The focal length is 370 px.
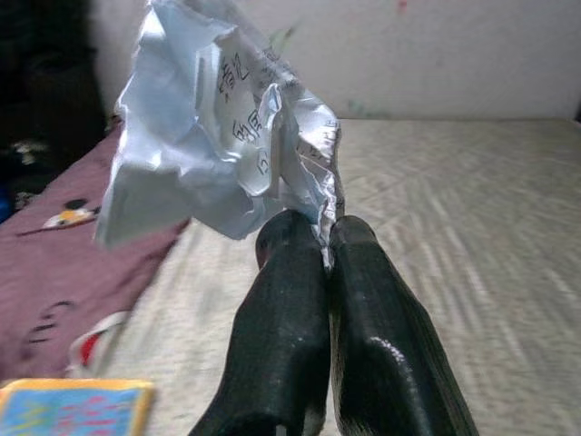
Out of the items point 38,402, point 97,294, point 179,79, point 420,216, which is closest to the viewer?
point 179,79

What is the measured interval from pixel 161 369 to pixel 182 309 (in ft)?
0.369

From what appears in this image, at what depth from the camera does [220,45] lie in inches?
3.83

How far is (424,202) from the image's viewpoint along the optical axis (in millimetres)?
877

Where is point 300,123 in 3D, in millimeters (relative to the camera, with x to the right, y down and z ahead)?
(3, -28, 113)

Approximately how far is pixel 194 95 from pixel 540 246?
2.739 feet

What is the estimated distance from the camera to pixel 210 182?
0.097m

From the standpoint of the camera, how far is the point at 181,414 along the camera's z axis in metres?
0.468

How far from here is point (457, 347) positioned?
0.537m

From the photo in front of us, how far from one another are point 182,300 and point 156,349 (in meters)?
0.099

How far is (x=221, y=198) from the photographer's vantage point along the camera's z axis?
100 mm

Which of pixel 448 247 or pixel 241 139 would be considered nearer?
pixel 241 139

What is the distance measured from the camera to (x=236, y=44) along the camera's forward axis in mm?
102

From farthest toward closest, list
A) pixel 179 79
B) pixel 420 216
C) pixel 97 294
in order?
pixel 420 216 → pixel 97 294 → pixel 179 79

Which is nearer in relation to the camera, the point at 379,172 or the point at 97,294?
the point at 97,294

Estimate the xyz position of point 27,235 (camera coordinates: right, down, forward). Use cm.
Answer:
(-54.9, 4.3, 77.1)

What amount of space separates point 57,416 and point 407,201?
2.491 feet

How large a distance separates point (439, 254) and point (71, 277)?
26.75 inches

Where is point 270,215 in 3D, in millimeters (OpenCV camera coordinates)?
(-5, 0, 103)

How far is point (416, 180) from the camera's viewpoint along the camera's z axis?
3.179ft

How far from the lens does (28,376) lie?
48.7cm

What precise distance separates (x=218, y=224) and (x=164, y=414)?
464 mm

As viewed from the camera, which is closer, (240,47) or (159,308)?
(240,47)
